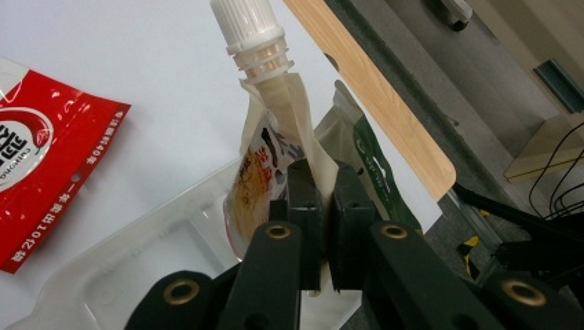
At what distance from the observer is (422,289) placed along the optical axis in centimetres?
5.2

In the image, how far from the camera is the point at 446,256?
112.7 cm

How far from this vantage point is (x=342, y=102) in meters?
0.202

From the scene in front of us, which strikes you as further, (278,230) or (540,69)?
(540,69)

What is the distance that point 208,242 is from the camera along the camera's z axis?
279mm

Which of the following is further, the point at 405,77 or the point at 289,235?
the point at 405,77

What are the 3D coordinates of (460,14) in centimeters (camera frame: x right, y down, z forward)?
(87.3, -77.6, 153.1)

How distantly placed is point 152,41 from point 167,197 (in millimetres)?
177

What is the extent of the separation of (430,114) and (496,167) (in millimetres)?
395

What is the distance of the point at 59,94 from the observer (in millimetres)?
275

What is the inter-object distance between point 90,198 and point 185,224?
8.3 cm

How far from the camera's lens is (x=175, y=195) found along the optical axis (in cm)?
27.9

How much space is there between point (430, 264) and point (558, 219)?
129.6cm

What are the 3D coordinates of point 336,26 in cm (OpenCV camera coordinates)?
(7.0, -21.3, 46.0)

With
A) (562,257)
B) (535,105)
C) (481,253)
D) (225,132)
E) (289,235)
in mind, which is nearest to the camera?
(289,235)

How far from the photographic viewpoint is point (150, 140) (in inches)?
11.50

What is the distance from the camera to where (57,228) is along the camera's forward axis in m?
0.244
